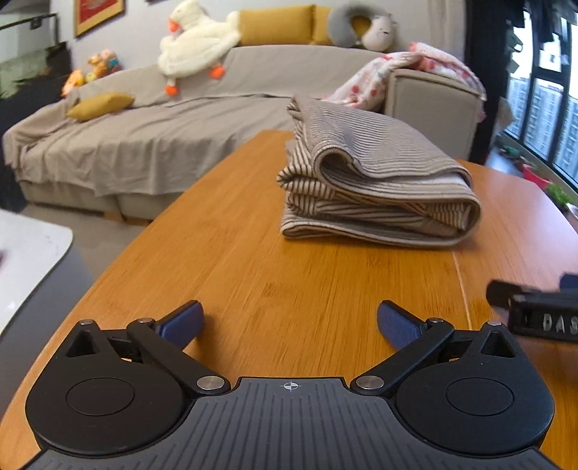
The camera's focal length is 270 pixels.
How far is the spot at (293, 345) from me, looking through this camera?
About 0.144 meters from the camera.
What is the distance between the camera and the wooden table near (289, 274)?
I'd estimate 0.186 meters.
Please estimate how far the wooden table near (289, 274) lies from the grey-and-cream striped garment near (375, 180).
Around 0.090 meters.
depth from camera for the spot at (245, 47)
About 1.106 meters.
